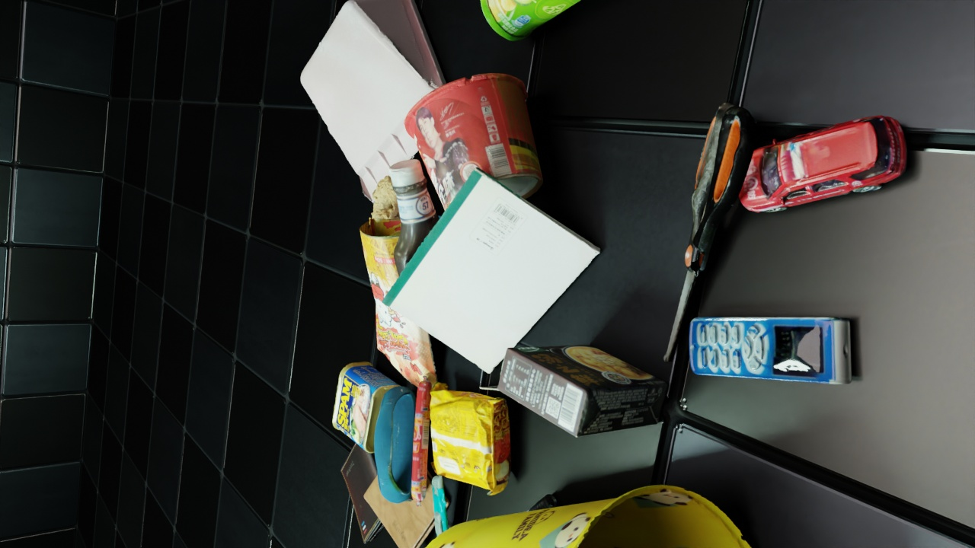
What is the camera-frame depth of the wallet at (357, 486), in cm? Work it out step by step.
Edge pixels: (351, 449), (378, 531)
Actual size parallel to the image plane ≈ 12.3 cm
Size in the image = √((378 − 351)² + (531 − 449)²) = 86 px
Focal length ≈ 700 px
Depth = focal length × actual size / size in the image = 700 × 12.3 / 86 = 100.1 cm
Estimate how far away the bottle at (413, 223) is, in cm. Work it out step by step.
Edge pixels: (396, 163), (401, 271)
Actual size parallel to the image plane ≈ 12.4 cm
Size in the image = √((401 − 396)² + (271 − 163)²) = 108 px
Depth = focal length × actual size / size in the image = 700 × 12.4 / 108 = 80.4 cm
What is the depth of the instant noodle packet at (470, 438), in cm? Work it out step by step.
Edge pixels: (436, 384), (502, 491)
Actual size parallel to the image plane ≈ 14.5 cm
Size in the image = √((502 − 436)² + (491 − 384)²) = 126 px
Depth = focal length × actual size / size in the image = 700 × 14.5 / 126 = 80.6 cm
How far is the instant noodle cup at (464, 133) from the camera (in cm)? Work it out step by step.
Edge pixels: (500, 73), (524, 198)
Actual size parallel to the image plane ≈ 13.5 cm
Size in the image = √((524 − 500)² + (198 − 73)²) = 127 px
Depth = focal length × actual size / size in the image = 700 × 13.5 / 127 = 74.4 cm
